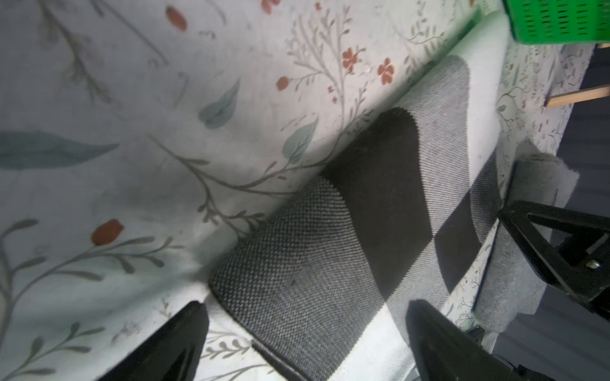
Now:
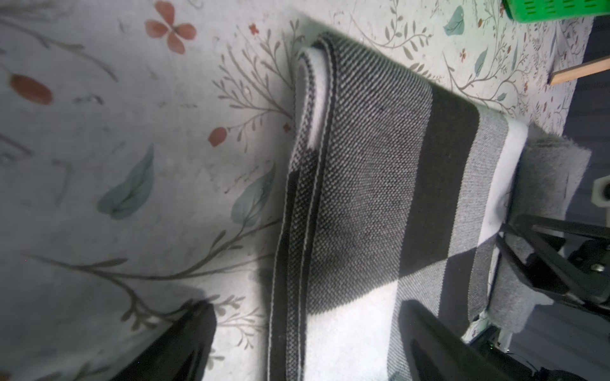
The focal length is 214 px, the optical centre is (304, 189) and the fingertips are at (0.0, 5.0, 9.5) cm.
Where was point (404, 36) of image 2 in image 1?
[425, 35]
